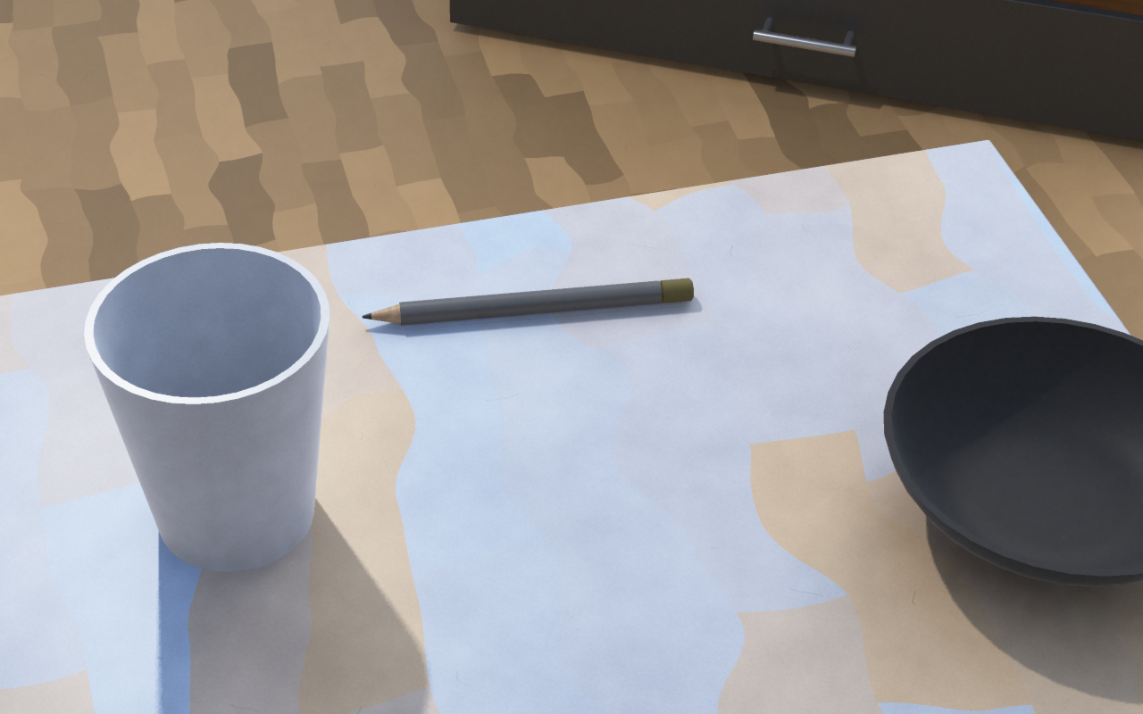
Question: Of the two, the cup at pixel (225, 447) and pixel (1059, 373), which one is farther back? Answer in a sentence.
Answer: Of the two, the cup at pixel (225, 447) and pixel (1059, 373), the farther is pixel (1059, 373).

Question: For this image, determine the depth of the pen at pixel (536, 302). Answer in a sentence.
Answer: From the viewpoint of this photo, the pen at pixel (536, 302) is 0.816 m away.

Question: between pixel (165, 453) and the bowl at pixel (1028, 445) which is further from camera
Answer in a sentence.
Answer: Of the two, pixel (165, 453) and the bowl at pixel (1028, 445), the farther is the bowl at pixel (1028, 445).

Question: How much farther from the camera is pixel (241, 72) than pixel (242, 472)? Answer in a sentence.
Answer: Pixel (241, 72) sits deeper in the scene than pixel (242, 472), by 1.366 m.

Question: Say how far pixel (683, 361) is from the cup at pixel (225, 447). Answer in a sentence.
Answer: Measured in 3D, the distance from pixel (683, 361) to the cup at pixel (225, 447) is 0.221 m.

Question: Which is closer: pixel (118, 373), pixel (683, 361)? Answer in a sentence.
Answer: Of pixel (118, 373) and pixel (683, 361), nearest the camera position is pixel (118, 373).

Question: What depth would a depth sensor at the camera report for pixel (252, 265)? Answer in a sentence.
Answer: The depth of pixel (252, 265) is 0.700 m.

